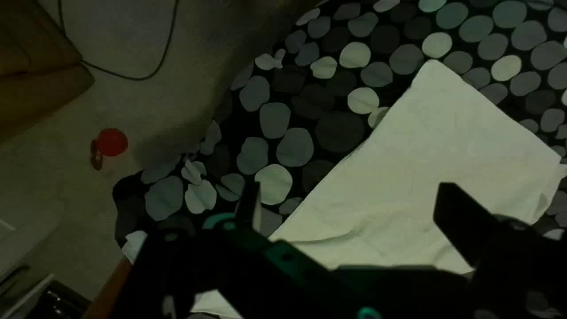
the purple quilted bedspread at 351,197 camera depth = not in frame
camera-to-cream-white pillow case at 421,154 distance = 1.8 feet
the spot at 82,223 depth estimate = 5.1 feet
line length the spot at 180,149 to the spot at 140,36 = 1.5 feet
